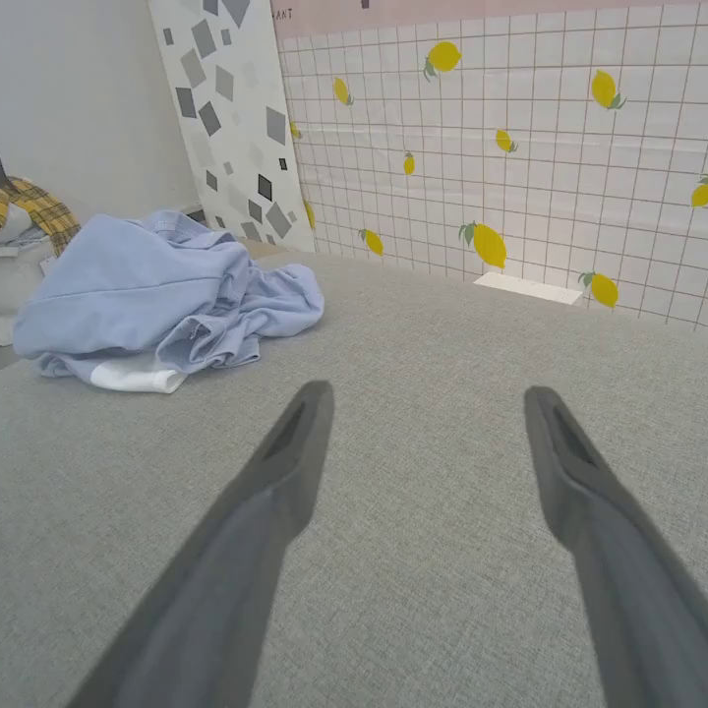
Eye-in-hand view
Quick check: width of the garment near [155, 286]? (Unit: inches) Answer: ~9.0 inches
